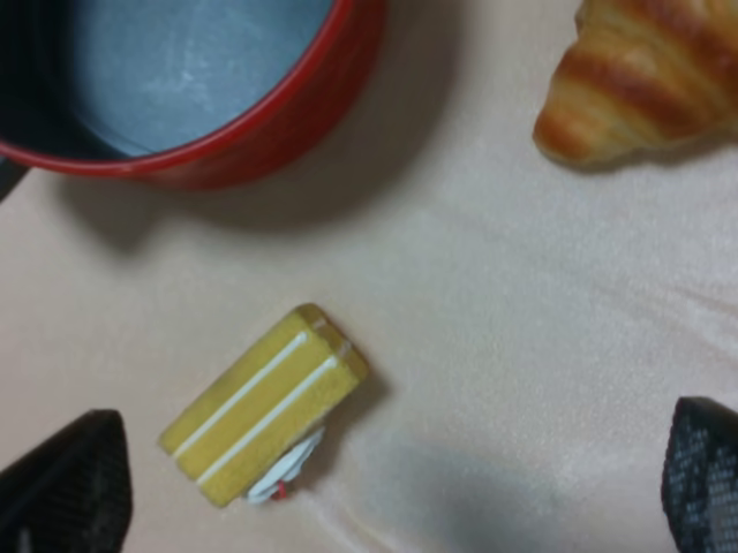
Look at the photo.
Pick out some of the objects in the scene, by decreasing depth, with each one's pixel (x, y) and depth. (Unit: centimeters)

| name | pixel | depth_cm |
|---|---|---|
| yellow toy cake slice | [270, 406] | 22.1 |
| croissant | [638, 74] | 20.0 |
| red pot | [336, 66] | 19.8 |

